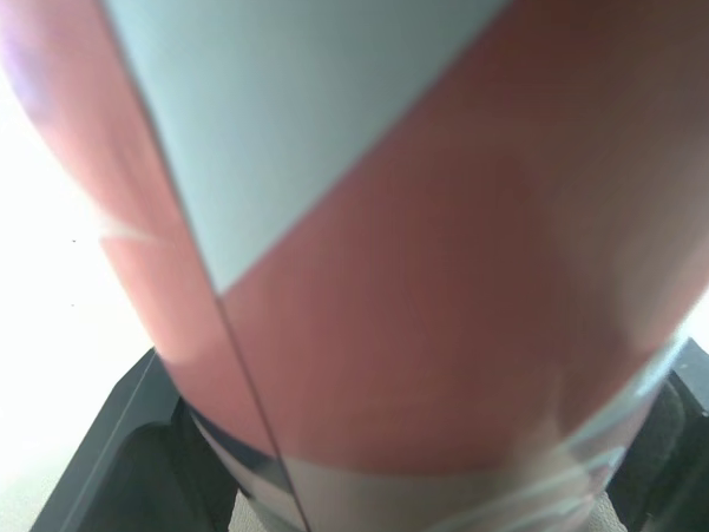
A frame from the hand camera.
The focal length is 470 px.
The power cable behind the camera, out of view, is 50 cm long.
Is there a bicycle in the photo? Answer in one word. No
0.06 meters — is pixel (363, 198) closer than that to the camera? Yes.
Which of these is closer to the viewer: the tube near (398, 280) or pixel (33, 454)? The tube near (398, 280).
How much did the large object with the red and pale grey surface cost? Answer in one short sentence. The photo can't show what it cost, so I can't tell.
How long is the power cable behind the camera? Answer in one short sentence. The power cable is 50 cm long.
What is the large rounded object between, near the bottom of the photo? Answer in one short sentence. It is between two black gripper fingers.
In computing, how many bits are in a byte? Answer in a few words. Eight bits
How much distance lies between the tube near (398, 280) and pixel (363, 198), point to point? (in metres) 0.009 meters.
what is distance between pixel (105, 83) and pixel (546, 290)
(in metres) 0.048 meters.
